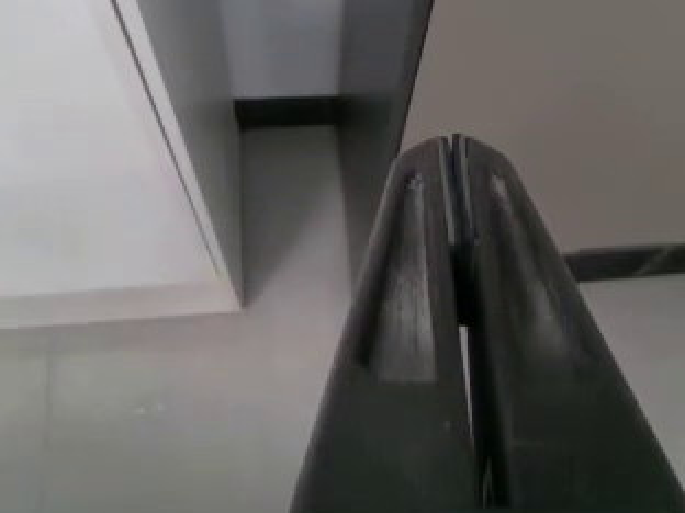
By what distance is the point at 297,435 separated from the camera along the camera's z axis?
104.0cm

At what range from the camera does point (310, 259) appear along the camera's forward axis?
1116 millimetres

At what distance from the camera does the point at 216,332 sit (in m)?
1.078

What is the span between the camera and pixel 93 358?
3.480 ft

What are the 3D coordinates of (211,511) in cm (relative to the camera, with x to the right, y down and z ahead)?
(-17.8, 34.9, 103.1)

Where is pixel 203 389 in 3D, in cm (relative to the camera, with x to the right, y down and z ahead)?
(-19.7, 18.5, 105.4)

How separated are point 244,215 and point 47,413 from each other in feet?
1.274

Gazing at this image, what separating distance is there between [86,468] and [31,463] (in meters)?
0.072

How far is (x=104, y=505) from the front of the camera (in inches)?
40.36

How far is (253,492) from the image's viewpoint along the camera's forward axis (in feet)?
3.399

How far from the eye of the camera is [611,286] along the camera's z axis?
3.716 ft

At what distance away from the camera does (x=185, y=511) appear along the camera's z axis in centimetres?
102.9

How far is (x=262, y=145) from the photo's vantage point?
115.7cm

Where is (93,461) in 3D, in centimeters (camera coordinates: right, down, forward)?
(-34.0, 27.8, 103.5)
